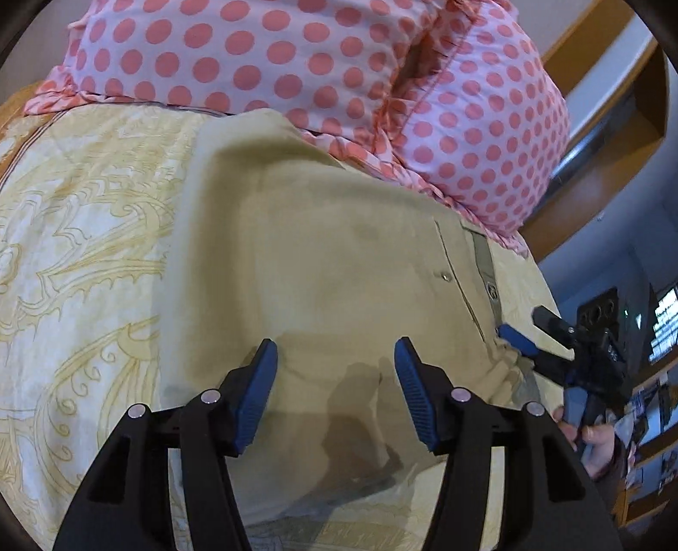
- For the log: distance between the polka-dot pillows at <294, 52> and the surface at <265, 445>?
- 12.5 inches
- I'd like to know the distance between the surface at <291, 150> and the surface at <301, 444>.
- 7.2 inches
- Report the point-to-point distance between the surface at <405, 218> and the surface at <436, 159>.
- 7.4 inches
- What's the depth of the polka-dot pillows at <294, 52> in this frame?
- 7.8 inches
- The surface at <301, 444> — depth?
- 4.0 inches
